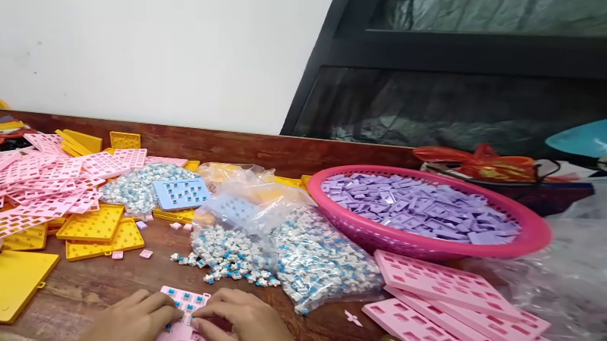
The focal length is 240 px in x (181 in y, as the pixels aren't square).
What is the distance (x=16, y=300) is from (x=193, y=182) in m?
0.438

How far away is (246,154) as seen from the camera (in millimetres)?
762

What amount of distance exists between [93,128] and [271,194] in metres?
0.623

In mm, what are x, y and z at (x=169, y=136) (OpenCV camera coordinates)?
(-370, -152, 679)

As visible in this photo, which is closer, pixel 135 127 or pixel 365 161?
pixel 135 127

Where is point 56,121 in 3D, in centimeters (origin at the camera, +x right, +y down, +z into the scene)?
(-72.3, -23.8, 55.6)

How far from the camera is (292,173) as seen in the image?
821 millimetres

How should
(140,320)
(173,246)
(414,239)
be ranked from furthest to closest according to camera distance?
(414,239) > (173,246) > (140,320)

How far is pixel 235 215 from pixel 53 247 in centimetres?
38.1

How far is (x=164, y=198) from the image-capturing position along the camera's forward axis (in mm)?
467

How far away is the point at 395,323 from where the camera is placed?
40.1 cm

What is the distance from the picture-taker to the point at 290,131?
781 millimetres

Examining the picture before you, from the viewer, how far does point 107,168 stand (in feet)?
1.617

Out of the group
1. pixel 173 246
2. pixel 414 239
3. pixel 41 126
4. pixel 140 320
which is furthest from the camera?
pixel 41 126

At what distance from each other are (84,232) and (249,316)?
34.8cm

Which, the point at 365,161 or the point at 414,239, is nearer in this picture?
the point at 414,239

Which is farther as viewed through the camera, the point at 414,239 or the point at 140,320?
the point at 414,239

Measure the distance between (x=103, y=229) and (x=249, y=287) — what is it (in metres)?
0.302

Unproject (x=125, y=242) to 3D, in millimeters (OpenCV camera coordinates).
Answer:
(-305, 174, 355)

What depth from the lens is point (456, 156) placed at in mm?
783

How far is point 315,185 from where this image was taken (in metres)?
0.587

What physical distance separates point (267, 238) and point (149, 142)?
1.764ft

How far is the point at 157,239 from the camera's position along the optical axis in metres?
0.394
